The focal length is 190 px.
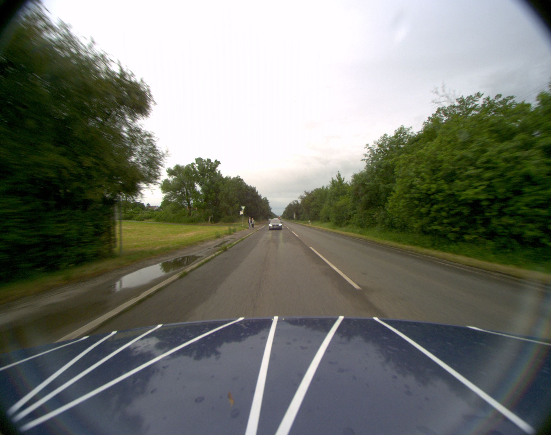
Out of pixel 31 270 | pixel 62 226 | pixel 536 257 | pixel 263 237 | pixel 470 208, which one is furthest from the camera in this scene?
pixel 263 237

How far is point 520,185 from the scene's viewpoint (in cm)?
685

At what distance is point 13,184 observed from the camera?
14.2 ft

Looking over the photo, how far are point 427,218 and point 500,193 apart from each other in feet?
9.96

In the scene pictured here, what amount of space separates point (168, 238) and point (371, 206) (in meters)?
21.0

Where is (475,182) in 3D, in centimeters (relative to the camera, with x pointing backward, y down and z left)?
(-797, -154, -818)

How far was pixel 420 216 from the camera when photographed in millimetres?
10017

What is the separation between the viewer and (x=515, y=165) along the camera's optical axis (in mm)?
7247

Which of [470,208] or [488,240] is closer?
[488,240]

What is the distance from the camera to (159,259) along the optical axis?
7.91 meters

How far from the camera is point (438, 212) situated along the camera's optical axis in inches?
350

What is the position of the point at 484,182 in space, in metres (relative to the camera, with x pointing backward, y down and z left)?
(-7.63, -1.48, -8.22)

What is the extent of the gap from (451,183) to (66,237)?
595 inches

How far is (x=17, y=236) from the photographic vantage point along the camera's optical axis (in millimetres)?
4462

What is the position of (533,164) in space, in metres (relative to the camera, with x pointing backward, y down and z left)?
(-6.56, -1.89, -8.72)

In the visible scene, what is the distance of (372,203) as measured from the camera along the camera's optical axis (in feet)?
67.0

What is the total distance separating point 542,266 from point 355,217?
1755 centimetres

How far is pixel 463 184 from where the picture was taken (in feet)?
27.2

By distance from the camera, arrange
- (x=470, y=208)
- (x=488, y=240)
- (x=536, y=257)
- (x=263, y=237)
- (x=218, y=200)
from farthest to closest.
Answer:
(x=218, y=200) → (x=263, y=237) → (x=470, y=208) → (x=488, y=240) → (x=536, y=257)

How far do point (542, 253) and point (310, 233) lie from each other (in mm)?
14992

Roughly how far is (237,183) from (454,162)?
46602mm

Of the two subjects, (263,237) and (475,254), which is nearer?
(475,254)

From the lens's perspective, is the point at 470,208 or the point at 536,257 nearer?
the point at 536,257
